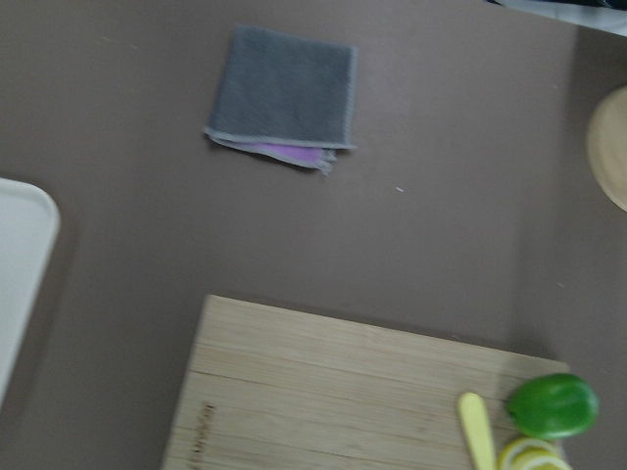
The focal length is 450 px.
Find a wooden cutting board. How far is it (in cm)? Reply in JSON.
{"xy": [344, 392], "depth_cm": 38.3}
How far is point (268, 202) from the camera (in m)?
0.42
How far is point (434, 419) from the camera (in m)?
0.39
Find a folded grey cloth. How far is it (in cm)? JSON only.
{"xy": [284, 93], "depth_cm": 43.3}
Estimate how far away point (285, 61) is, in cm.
43.9
